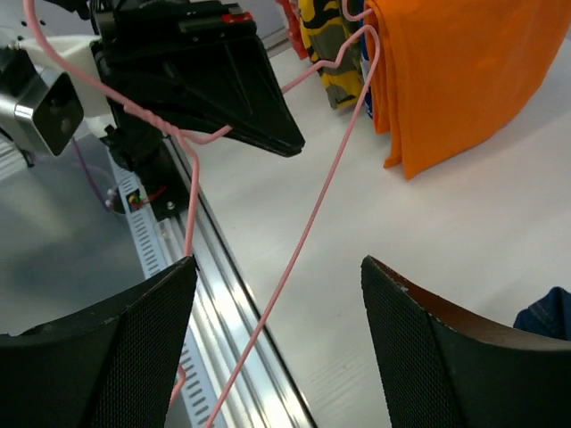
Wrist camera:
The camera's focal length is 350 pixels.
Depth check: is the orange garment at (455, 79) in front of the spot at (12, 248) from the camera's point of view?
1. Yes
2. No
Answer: 1
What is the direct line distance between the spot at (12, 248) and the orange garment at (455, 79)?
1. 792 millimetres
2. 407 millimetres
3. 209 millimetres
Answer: 1
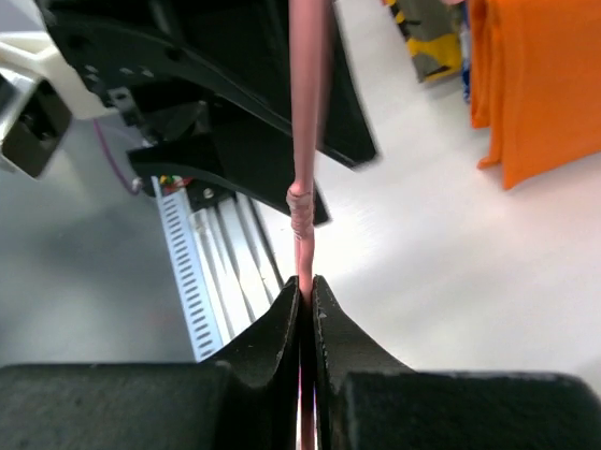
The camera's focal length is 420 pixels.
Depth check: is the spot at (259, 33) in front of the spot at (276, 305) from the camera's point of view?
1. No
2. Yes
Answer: 1
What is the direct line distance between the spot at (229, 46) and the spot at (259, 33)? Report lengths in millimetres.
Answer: 13 millimetres
